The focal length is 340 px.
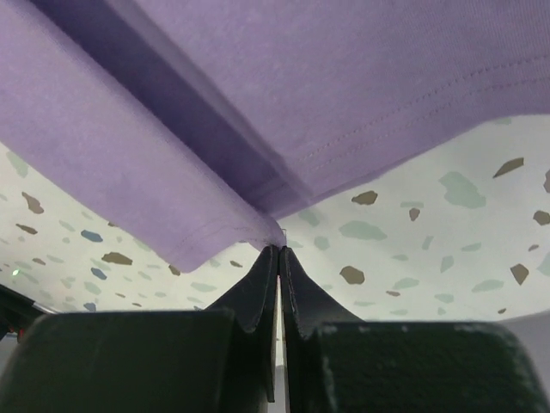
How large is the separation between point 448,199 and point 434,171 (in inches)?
0.71

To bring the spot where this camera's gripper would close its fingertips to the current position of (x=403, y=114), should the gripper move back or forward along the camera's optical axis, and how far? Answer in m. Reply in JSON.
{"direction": "back", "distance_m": 0.021}

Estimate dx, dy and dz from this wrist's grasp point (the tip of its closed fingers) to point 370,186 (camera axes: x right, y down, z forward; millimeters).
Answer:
(44, -30, 11)

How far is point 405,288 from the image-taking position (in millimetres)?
211

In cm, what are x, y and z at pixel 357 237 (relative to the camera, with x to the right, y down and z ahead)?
(4.2, 1.4, 18.7)

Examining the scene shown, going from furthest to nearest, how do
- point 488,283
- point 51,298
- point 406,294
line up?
point 51,298 → point 406,294 → point 488,283

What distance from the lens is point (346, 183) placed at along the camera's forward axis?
0.511 feet

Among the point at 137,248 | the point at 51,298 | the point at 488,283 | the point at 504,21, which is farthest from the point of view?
the point at 51,298

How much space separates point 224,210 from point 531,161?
13.6 centimetres

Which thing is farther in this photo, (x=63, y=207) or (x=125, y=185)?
(x=63, y=207)

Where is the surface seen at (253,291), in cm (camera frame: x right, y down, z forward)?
(-0.8, 2.2, 9.3)

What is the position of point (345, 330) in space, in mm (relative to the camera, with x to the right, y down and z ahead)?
(6, 12, 33)

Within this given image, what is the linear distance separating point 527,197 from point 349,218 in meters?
0.08

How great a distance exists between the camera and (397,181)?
0.512 ft

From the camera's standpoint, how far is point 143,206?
0.19 meters

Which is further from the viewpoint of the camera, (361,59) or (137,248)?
(137,248)

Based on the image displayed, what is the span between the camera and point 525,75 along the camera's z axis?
0.366 ft

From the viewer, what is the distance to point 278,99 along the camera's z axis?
0.13 metres

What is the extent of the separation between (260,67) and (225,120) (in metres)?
0.03

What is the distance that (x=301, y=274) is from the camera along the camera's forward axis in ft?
0.35

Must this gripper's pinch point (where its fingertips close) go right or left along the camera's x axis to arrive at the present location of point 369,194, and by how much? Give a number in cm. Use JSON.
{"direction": "right", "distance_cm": 4.4}

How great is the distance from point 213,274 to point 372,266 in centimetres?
11.0

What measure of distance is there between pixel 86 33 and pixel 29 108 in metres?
0.05

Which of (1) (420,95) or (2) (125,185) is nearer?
(1) (420,95)

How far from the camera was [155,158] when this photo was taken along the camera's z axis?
158mm

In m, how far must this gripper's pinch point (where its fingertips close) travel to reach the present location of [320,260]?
0.06

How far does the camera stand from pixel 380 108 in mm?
129
